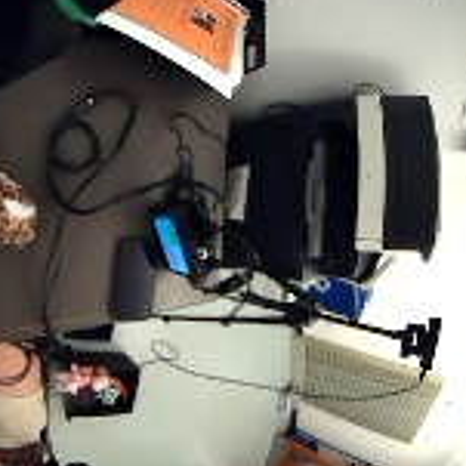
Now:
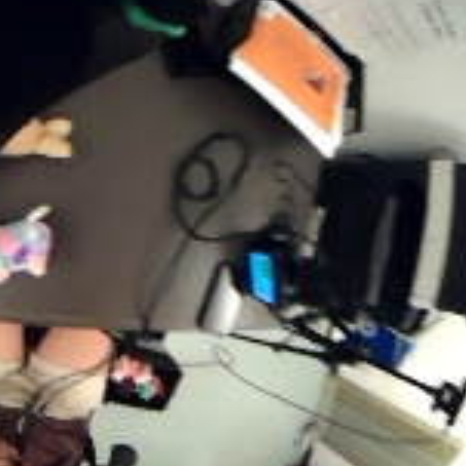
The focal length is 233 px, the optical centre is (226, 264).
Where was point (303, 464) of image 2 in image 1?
[292, 426]
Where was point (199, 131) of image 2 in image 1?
[71, 94]
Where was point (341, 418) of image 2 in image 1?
[317, 377]
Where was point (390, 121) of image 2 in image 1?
[304, 61]
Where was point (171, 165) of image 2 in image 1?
[41, 136]
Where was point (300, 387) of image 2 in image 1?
[269, 355]
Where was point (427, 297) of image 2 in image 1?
[373, 238]
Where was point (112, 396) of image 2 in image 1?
[74, 410]
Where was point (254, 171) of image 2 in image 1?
[144, 127]
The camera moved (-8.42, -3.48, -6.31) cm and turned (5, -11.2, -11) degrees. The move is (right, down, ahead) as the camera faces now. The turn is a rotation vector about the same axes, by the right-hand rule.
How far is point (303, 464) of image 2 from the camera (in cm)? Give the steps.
Same point in image 1: (292, 426)
Lens distortion: too large to triangulate
Estimated depth ≈ 221.6 cm
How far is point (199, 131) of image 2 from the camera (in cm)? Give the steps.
Same point in image 1: (71, 94)
Lens distortion: too large to triangulate
Estimated depth ≈ 39.5 cm
